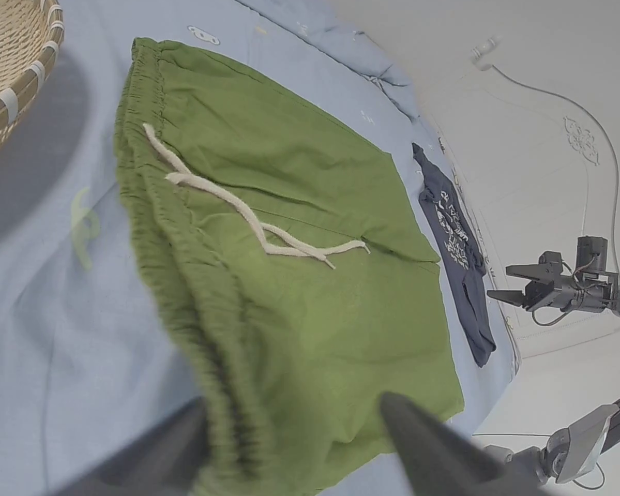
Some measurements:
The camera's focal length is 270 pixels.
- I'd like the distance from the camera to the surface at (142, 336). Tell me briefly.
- The camera is 14.4 cm from the surface at (142, 336).
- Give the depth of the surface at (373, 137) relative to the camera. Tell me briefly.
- Around 56.5 cm.
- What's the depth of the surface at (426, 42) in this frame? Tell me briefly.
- That's 134.0 cm.
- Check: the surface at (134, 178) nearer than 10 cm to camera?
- No
